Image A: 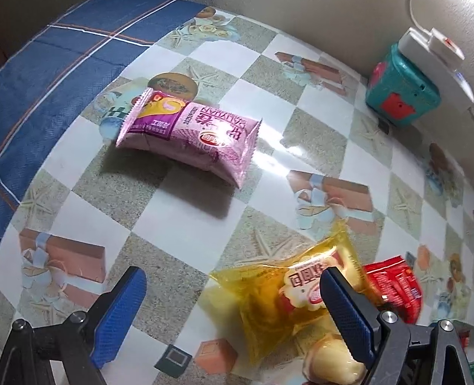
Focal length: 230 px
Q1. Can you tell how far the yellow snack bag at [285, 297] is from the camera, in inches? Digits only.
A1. 4.7

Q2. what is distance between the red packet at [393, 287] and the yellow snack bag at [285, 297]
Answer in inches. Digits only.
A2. 4.0

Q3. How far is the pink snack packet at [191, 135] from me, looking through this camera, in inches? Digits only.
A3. 5.9

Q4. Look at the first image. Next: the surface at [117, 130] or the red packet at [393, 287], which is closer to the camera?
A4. red packet at [393, 287]

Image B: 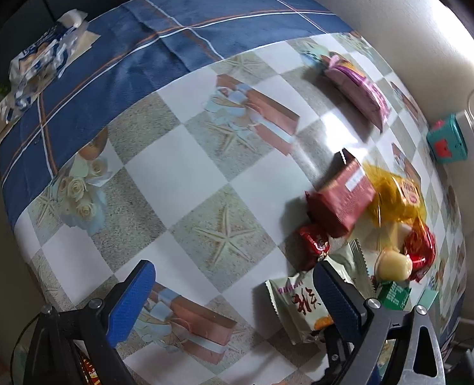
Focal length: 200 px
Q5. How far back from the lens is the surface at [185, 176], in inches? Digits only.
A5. 6.0

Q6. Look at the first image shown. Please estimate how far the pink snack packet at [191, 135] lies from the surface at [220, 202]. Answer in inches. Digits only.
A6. 2.2

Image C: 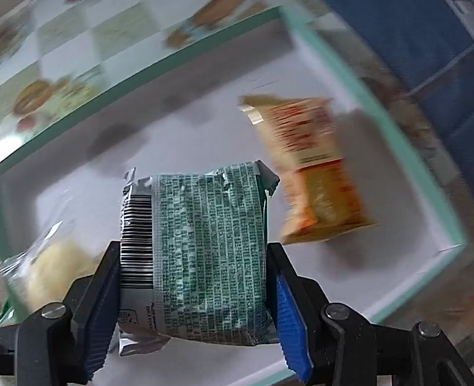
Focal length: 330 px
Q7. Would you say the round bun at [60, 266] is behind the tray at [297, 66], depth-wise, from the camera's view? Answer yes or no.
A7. No

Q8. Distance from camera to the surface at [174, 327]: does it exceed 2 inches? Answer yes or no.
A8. Yes

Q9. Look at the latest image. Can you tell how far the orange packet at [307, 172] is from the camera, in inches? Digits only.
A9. 7.2

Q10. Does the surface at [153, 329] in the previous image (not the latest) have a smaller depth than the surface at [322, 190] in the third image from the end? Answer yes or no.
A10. Yes

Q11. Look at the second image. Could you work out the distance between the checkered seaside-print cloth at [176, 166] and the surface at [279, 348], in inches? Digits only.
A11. 7.5

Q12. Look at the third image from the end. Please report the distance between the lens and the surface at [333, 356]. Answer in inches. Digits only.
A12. 5.1

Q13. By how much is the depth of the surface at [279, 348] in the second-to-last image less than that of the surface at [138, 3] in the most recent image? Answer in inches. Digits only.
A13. 5.8

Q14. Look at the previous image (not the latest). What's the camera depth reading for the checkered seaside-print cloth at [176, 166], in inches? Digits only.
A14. 6.0

